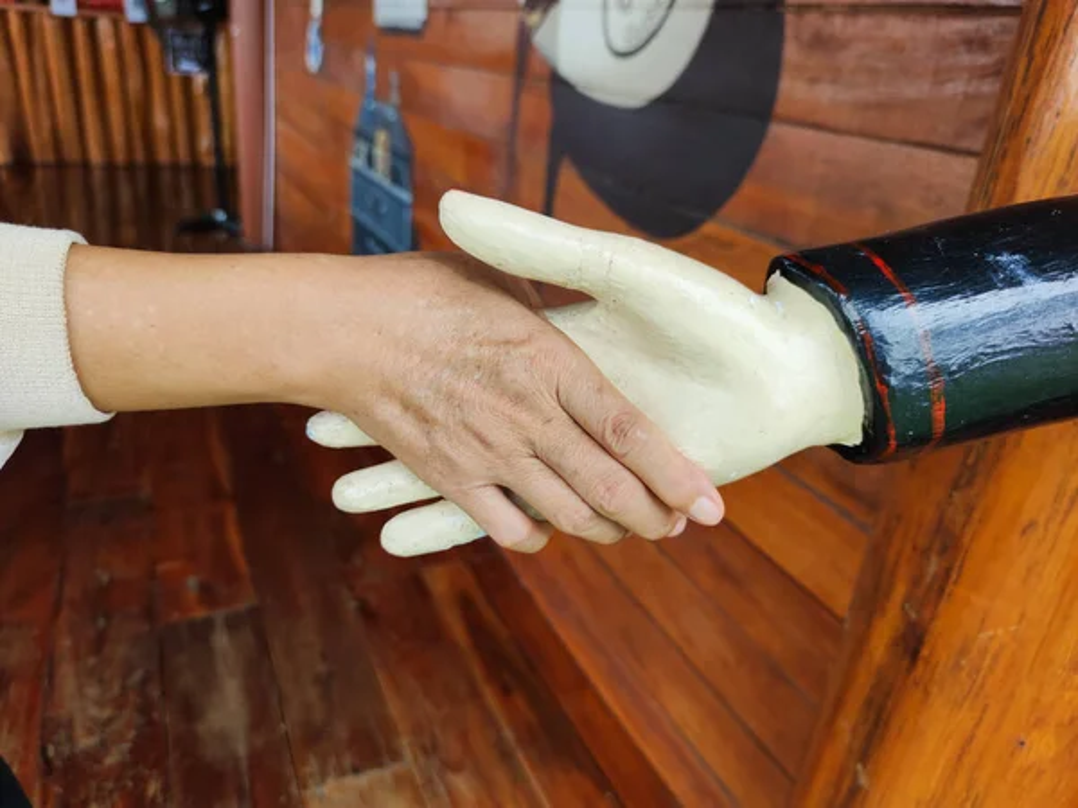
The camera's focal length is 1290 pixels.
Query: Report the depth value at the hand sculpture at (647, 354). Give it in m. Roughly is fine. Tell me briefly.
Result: From the viewpoint of this photo, the hand sculpture at (647, 354) is 0.57 m away.
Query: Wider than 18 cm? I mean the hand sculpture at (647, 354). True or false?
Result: false
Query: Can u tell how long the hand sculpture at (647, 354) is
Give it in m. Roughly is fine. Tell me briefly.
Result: The longest visible dimension of the hand sculpture at (647, 354) is 0.22 m.
